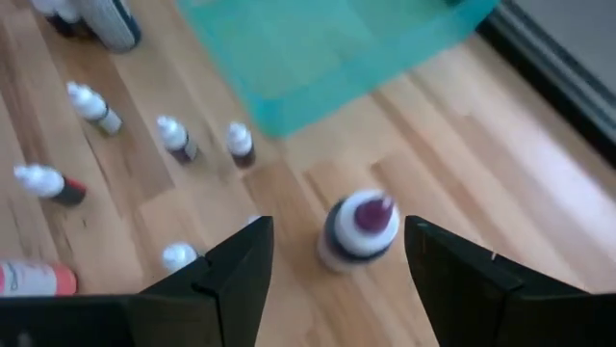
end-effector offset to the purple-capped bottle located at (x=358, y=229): 1 cm to the right, 1 cm down, 2 cm forward
